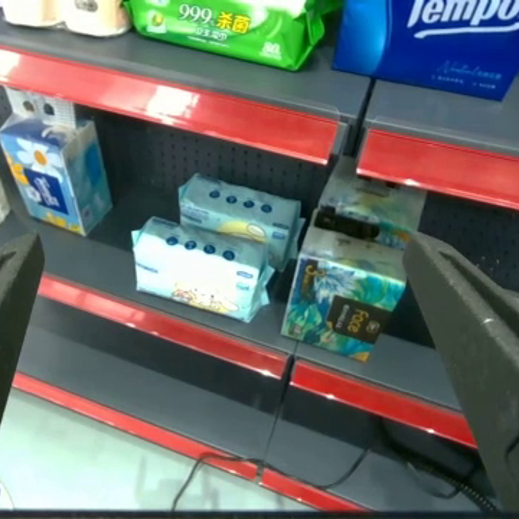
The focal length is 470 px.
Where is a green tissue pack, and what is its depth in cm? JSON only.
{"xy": [264, 30], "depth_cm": 44.6}
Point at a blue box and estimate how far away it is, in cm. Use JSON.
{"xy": [52, 152], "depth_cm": 72.8}
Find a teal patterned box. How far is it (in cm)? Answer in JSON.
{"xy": [351, 276], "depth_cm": 57.6}
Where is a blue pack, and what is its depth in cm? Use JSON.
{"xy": [449, 45], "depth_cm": 40.8}
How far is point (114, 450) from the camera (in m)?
1.074
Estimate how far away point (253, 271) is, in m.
0.673
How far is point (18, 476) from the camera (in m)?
1.043
